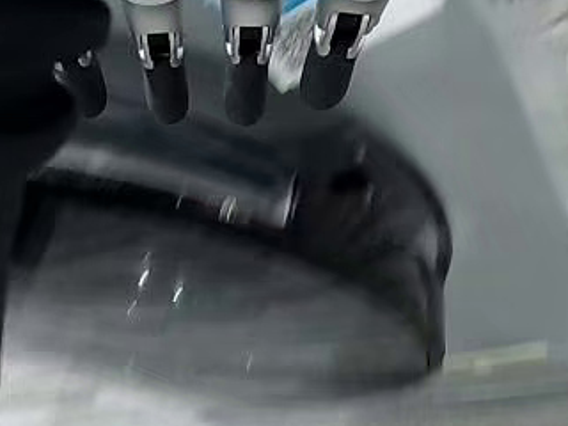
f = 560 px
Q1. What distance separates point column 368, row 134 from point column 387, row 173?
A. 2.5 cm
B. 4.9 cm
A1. A.

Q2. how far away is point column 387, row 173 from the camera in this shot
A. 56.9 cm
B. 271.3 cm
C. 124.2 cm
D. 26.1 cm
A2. D.

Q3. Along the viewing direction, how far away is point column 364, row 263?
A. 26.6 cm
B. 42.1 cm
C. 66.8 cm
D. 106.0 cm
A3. A.

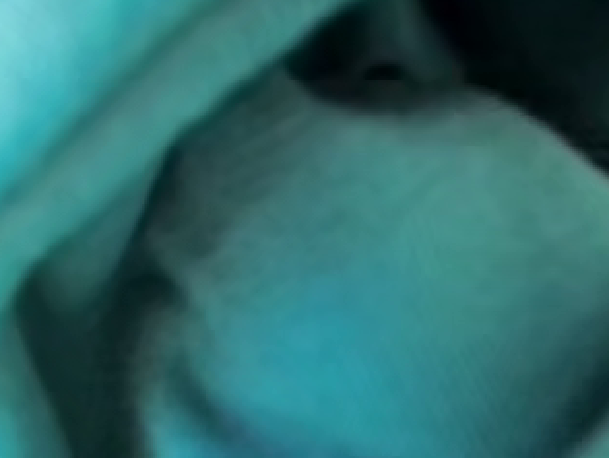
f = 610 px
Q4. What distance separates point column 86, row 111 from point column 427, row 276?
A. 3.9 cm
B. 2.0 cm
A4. A.

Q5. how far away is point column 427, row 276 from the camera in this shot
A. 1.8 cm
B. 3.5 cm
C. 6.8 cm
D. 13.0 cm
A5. C.

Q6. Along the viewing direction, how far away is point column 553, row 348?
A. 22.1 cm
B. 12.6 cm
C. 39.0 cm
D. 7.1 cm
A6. D.

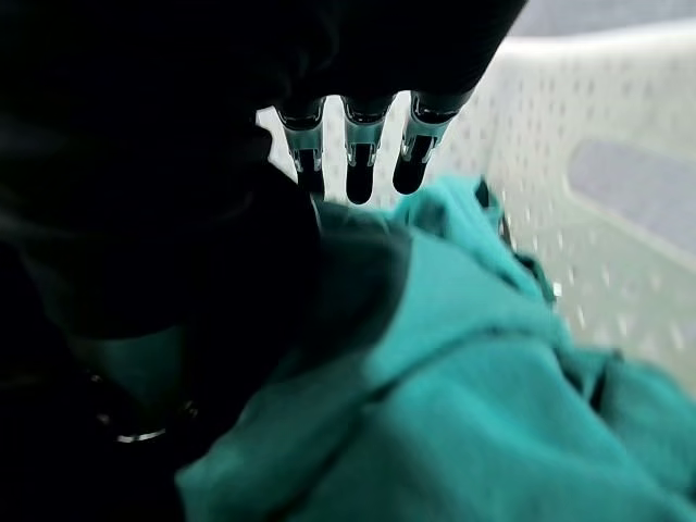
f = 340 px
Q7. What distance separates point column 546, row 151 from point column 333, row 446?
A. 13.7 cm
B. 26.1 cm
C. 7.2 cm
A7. B.

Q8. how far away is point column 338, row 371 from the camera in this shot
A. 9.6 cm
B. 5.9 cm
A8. A.

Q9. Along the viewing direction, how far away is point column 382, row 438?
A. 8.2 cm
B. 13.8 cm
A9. A.

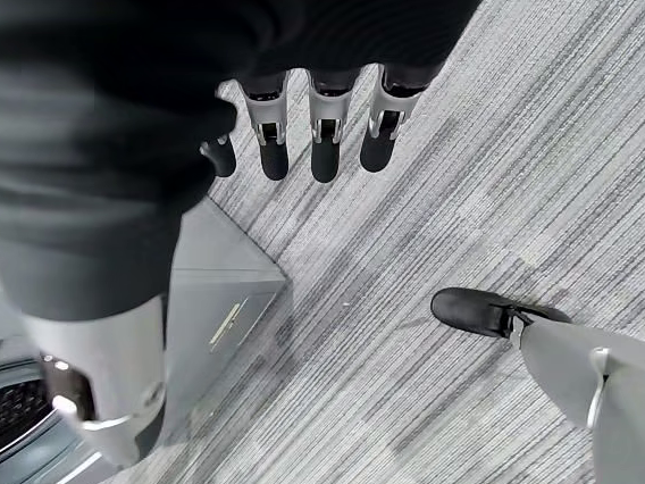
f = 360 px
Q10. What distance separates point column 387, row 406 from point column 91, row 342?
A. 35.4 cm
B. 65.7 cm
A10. B.

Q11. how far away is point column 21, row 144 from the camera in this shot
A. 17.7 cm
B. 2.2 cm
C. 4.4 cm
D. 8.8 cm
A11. C.

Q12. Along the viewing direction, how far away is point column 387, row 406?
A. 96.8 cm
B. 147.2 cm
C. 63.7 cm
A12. C.

